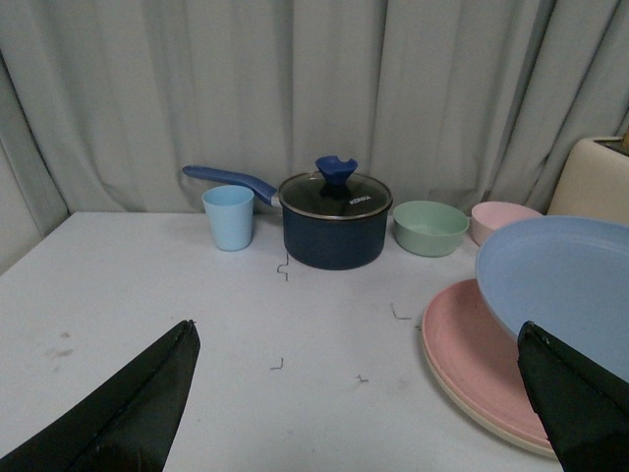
Measured point to point, the light blue plate at x=565, y=280 and the pink plate at x=472, y=359 are 12.4cm apart.
The distance separating the spot at pixel x=585, y=147 and the spot at pixel x=274, y=231 is roughly 50.8cm.
From the spot at pixel x=561, y=261 to the spot at pixel x=180, y=136 it is 54.8cm.
Measured from the camera, the pink plate at x=472, y=359 is 41.6cm away.
The range from the camera to the light blue plate at x=565, y=280 is 39.6cm.
From the viewpoint of this photo, the spot at pixel x=44, y=407 is 37.1cm away.
